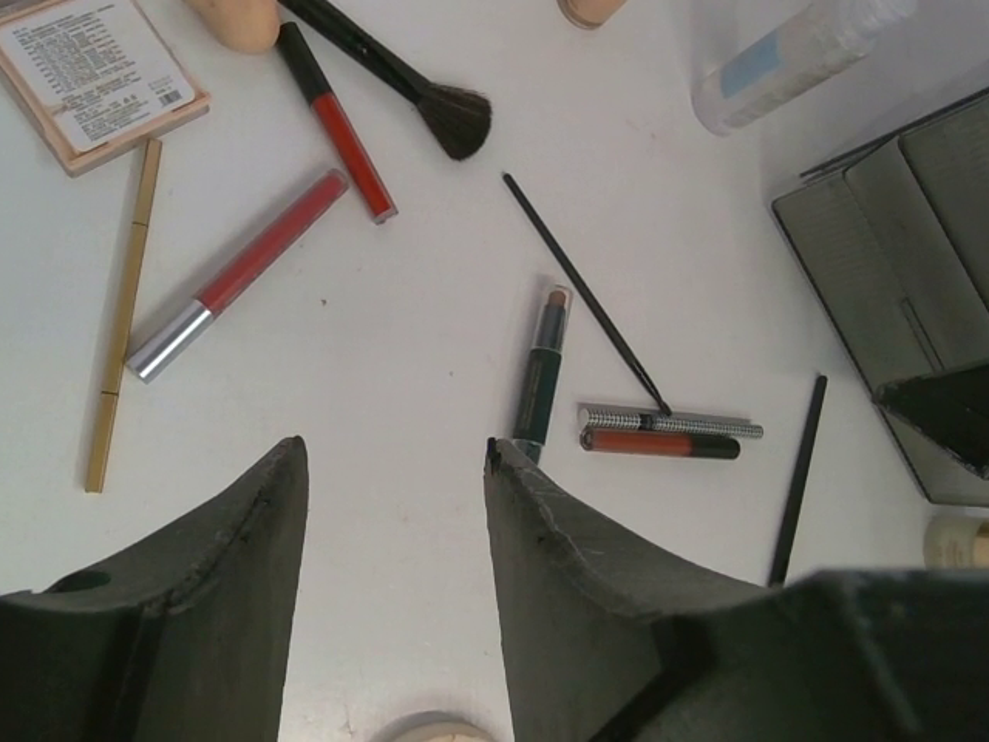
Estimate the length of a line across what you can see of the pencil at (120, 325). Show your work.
True size ≈ 15.3 cm
Opposite edges: (92, 491), (153, 139)
Size in pixels = √((153 - 92)² + (491 - 139)²) = 357 px
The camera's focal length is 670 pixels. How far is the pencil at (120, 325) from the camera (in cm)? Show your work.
Distance from the camera = focal length × true size / size in pixels = 670 × 15.3 / 357 = 28.7 cm
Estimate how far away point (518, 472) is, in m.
0.117
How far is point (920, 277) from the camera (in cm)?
41.9
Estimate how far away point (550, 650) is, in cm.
7.8
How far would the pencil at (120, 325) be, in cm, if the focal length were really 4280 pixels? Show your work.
Distance from the camera = focal length × true size / size in pixels = 4280 × 15.3 / 357 = 183.4 cm
